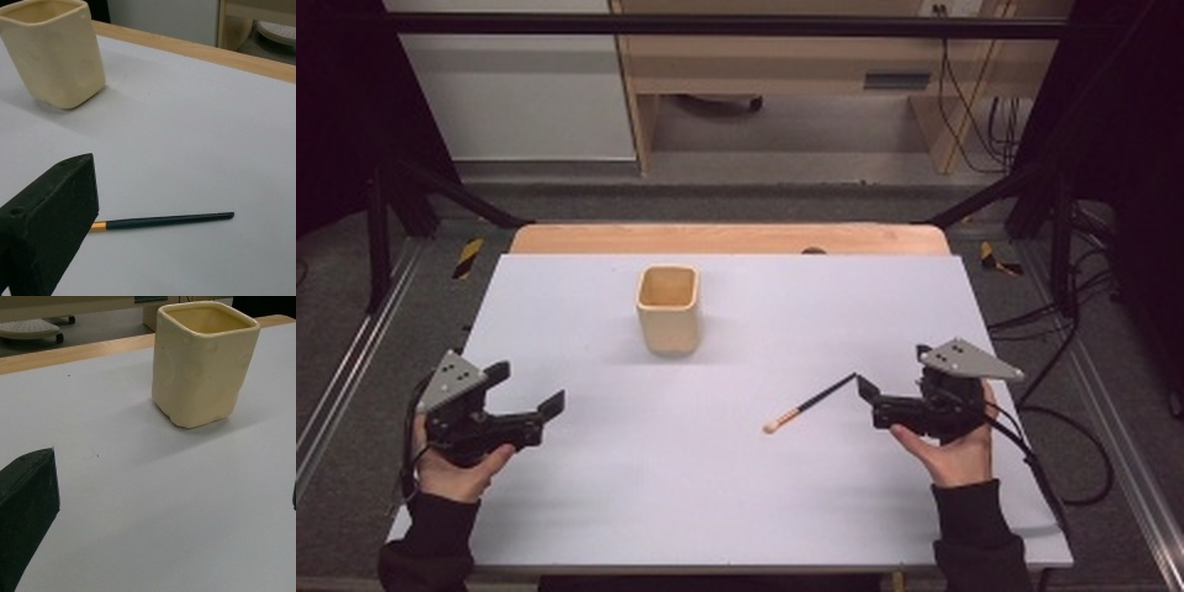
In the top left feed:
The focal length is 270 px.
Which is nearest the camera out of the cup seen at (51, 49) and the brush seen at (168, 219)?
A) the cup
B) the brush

B

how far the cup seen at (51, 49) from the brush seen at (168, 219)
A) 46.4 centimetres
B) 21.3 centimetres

B

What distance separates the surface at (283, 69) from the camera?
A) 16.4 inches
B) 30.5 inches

A

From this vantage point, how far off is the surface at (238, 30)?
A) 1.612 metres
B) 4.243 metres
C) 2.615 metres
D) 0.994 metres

A

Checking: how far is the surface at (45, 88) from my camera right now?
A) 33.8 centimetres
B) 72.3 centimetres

A

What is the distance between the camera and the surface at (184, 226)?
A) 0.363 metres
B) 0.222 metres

B

